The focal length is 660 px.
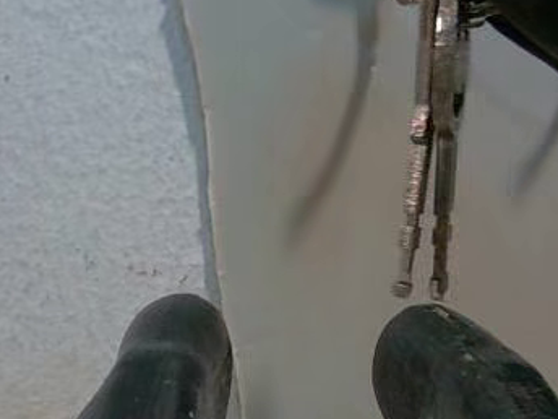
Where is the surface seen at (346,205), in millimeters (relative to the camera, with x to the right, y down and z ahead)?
(17, -1, 172)

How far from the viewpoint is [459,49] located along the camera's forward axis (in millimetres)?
117

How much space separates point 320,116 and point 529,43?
0.064 m

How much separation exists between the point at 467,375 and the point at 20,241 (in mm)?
114

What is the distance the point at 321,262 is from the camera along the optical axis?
6.81 inches

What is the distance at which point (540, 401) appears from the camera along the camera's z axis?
69 mm

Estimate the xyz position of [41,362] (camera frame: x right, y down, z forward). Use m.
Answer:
(-0.059, 0.038, 0.160)

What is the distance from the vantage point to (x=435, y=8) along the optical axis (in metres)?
0.117

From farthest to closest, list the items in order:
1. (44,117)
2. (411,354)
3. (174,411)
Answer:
1. (44,117)
2. (411,354)
3. (174,411)

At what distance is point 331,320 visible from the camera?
17.6 cm

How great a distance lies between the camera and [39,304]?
15.7cm

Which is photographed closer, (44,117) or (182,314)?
(182,314)

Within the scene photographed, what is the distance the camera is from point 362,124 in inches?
6.63

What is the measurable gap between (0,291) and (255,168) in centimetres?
6.8

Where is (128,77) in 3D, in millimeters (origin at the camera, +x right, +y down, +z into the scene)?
(-34, -30, 153)

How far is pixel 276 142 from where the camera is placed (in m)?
0.164

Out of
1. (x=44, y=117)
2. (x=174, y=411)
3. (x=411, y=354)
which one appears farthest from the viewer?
(x=44, y=117)

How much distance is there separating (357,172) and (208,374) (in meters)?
0.097

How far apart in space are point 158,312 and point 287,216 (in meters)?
0.079

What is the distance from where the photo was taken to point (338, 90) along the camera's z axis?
0.165 metres

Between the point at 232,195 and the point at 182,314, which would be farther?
the point at 232,195

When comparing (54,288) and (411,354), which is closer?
(411,354)
